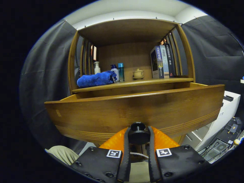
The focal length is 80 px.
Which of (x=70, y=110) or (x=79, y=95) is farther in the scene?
(x=79, y=95)

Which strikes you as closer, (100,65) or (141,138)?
(141,138)

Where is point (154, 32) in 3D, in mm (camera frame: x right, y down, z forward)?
(197, -494, 399)

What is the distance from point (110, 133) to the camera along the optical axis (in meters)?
0.151

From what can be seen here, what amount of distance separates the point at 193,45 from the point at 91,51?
1447 millimetres

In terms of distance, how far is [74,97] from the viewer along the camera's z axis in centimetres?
33.2

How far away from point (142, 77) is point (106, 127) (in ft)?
1.799

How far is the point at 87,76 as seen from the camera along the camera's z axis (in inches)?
15.37

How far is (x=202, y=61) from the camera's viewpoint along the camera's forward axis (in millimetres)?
709

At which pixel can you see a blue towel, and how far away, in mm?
[96,79], 382 mm

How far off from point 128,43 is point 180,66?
1.753 feet

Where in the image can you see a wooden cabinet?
(132, 50)

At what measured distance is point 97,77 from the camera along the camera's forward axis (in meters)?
0.379

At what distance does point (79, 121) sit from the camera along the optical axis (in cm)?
15.4

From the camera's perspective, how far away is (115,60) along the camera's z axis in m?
0.703

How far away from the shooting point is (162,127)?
138 millimetres

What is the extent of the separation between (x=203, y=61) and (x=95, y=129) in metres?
1.574

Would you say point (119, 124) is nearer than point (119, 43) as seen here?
Yes

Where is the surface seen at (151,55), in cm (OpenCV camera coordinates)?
(23.1, -34.5, 58.8)
